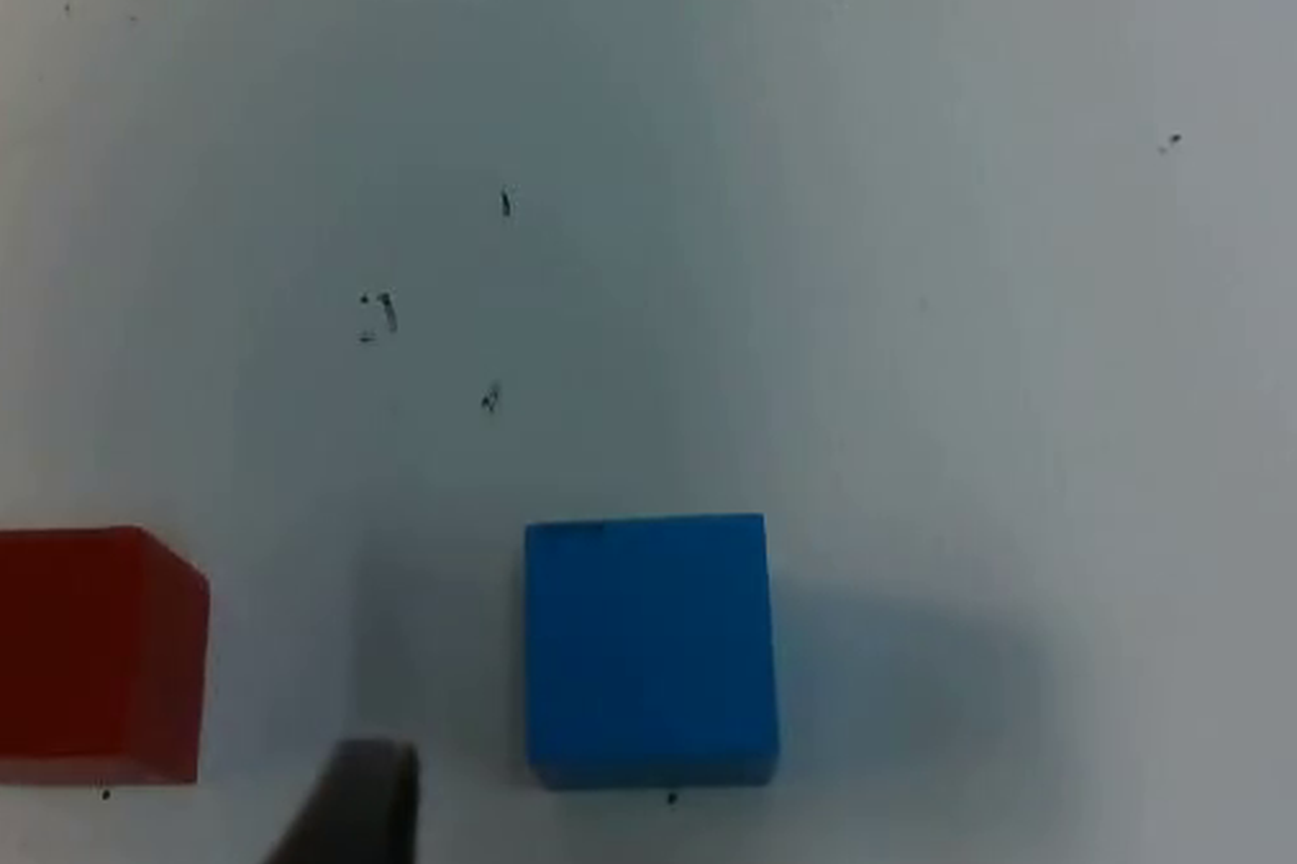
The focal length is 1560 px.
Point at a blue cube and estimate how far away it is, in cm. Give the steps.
Pixel: (647, 644)
Endpoints: (521, 662), (772, 649)
Size in the image = √((772 - 521)² + (662 - 649)²) = 251 px
True size ≈ 5.1 cm
Depth = focal length · true size / size in the image = 1560 · 5.1 / 251 = 31.7 cm
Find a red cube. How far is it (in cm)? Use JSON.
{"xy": [60, 649], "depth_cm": 33.4}
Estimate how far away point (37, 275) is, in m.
0.43
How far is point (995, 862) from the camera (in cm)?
34.2
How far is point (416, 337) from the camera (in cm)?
40.5
